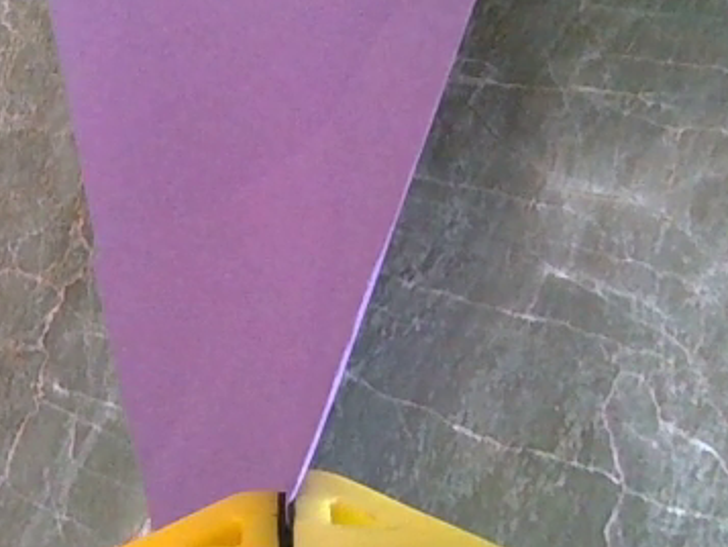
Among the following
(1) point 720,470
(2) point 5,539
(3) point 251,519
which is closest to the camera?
(3) point 251,519

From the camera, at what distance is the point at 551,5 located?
125 mm

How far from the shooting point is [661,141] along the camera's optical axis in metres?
0.120

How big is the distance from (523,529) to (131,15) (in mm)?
105

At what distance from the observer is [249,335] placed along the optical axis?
0.123m

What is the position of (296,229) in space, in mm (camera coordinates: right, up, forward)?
(-10, 7, 123)

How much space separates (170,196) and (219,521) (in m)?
0.065

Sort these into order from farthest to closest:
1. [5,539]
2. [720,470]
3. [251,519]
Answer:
[5,539], [720,470], [251,519]

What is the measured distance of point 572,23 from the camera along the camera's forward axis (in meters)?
0.125

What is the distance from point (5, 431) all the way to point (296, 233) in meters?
0.065

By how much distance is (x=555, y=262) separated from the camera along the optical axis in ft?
0.399

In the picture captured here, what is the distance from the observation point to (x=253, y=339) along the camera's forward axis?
0.123 m

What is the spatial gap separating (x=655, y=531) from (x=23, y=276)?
0.361 feet

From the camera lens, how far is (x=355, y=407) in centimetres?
12.5

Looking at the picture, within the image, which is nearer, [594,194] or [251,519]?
[251,519]

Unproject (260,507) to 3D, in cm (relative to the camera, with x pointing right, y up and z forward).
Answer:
(-1.1, -2.4, 8.4)

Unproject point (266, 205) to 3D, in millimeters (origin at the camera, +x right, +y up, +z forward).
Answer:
(-15, 11, 125)

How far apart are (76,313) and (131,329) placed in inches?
0.51

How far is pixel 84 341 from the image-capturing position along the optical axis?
137mm

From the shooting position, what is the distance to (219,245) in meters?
0.127

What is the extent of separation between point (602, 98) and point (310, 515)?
3.02 inches
